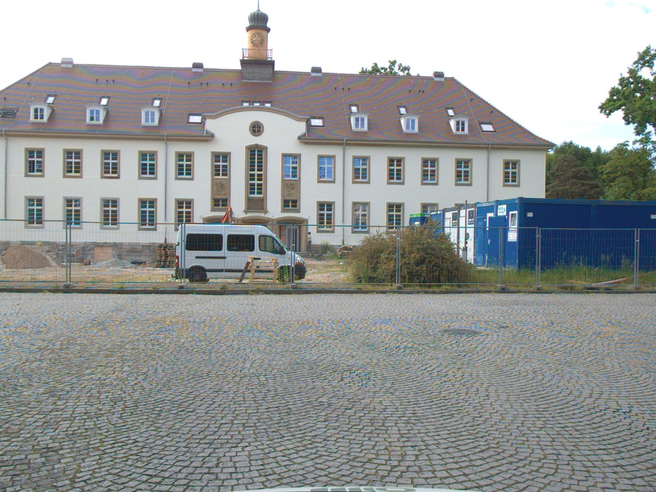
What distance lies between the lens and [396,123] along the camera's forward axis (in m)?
58.1

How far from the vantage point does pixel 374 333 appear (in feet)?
36.6

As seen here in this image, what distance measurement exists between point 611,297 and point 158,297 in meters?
12.3

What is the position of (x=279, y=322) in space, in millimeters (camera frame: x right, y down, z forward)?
(-917, 1362, 12359)

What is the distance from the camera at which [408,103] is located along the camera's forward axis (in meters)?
60.6

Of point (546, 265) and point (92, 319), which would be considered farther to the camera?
point (546, 265)

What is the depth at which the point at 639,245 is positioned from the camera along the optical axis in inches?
1022

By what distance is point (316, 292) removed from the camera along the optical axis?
2013cm

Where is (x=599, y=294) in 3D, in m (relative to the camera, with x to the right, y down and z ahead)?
(7.96, 1.37, 19.45)

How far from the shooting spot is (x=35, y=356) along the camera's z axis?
8.82m

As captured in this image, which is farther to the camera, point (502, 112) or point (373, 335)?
point (502, 112)

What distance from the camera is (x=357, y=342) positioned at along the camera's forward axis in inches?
398

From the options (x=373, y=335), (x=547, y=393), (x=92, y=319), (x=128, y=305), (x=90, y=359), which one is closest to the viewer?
(x=547, y=393)

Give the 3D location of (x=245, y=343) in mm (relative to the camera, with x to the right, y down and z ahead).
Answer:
(-1232, 1388, 9931)

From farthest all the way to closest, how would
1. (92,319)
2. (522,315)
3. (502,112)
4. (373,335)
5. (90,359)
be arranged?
(502,112) → (522,315) → (92,319) → (373,335) → (90,359)

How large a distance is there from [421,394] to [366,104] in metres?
55.2

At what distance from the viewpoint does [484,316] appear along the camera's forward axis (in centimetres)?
1359

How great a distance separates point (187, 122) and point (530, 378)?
51.5m

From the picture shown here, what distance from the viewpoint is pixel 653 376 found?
7844mm

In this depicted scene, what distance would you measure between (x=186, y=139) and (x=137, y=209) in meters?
6.81

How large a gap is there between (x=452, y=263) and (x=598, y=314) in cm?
893

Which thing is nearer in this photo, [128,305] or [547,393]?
[547,393]

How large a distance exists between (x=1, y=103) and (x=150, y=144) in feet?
44.2
